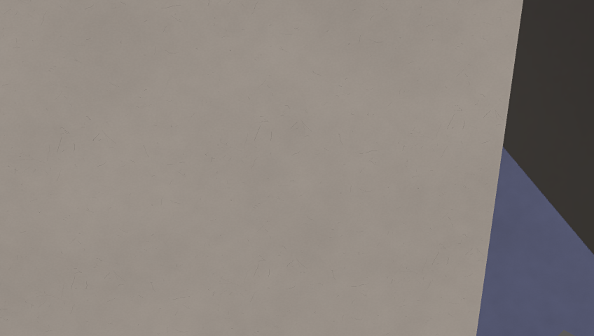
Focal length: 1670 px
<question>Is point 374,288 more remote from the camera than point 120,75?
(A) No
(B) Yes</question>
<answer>B</answer>
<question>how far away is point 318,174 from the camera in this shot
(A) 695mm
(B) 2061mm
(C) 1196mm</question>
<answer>A</answer>
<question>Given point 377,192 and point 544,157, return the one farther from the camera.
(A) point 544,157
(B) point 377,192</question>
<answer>A</answer>
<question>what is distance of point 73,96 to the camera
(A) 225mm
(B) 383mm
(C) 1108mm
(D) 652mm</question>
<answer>D</answer>
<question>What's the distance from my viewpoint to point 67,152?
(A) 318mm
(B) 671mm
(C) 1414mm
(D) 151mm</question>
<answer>B</answer>
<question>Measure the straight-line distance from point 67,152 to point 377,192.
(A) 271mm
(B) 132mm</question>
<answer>B</answer>
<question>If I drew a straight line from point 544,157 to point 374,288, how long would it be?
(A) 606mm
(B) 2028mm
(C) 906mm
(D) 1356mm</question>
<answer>D</answer>
